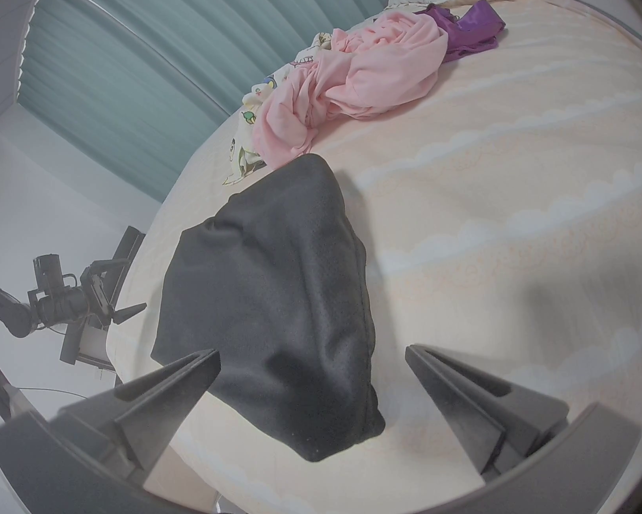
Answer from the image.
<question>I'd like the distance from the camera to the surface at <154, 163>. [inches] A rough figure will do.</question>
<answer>64 inches</answer>
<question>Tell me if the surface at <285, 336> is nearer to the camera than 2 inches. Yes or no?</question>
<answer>no</answer>
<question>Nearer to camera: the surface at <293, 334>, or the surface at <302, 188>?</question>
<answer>the surface at <293, 334></answer>
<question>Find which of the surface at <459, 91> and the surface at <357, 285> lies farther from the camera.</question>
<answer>the surface at <459, 91></answer>
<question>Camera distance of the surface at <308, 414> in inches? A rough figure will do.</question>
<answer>3 inches</answer>
